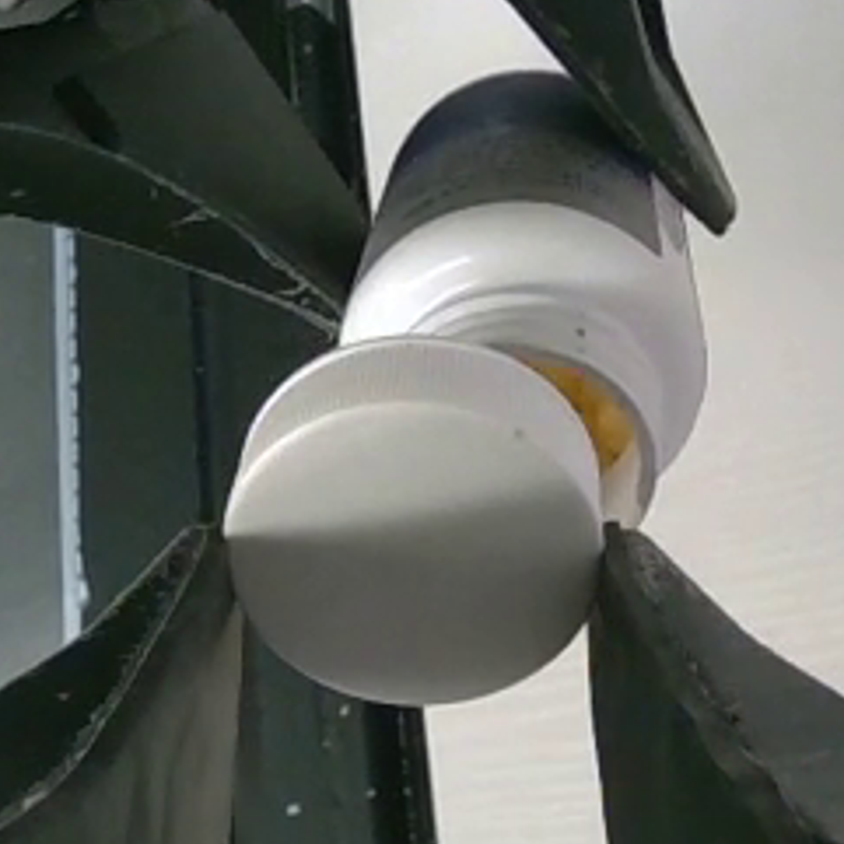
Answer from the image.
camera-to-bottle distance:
134 mm.
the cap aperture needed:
38 mm.
